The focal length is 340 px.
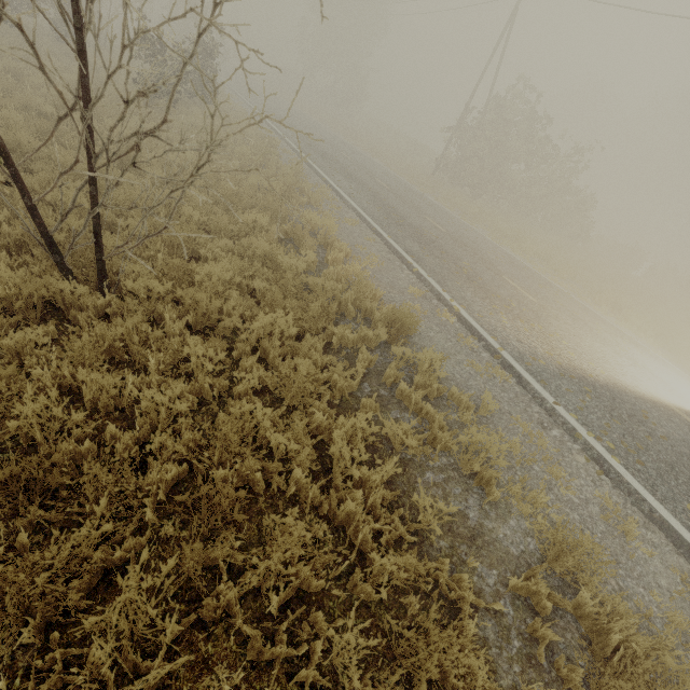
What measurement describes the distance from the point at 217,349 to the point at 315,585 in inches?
118

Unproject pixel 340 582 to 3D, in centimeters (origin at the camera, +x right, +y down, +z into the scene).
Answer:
(-5, 224, 325)

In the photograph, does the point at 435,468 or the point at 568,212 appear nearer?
the point at 435,468

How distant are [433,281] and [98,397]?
7873 mm

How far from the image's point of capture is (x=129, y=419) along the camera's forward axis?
383 cm

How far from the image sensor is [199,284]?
5.57m

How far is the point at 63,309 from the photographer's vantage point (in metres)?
4.69

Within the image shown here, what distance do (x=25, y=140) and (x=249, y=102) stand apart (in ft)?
80.1

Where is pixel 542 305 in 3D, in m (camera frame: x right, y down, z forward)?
(5.97, -1.19, 10.41)

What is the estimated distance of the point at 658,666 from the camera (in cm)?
299

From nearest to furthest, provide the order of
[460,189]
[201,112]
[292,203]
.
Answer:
[292,203] < [201,112] < [460,189]

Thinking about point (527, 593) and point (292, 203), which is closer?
point (527, 593)

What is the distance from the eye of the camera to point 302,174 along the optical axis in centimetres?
1302

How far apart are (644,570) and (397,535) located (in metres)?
3.31

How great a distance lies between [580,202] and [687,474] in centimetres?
2351

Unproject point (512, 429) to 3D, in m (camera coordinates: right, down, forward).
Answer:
(2.74, 1.38, 5.64)

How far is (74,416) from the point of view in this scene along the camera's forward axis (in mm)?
3223

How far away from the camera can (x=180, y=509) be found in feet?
9.86

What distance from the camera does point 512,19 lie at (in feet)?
70.6

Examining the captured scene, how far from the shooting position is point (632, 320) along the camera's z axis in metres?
13.0

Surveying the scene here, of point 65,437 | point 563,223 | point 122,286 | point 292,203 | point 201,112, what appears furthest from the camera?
point 563,223

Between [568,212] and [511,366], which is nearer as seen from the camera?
[511,366]

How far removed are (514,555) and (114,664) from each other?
12.4 feet
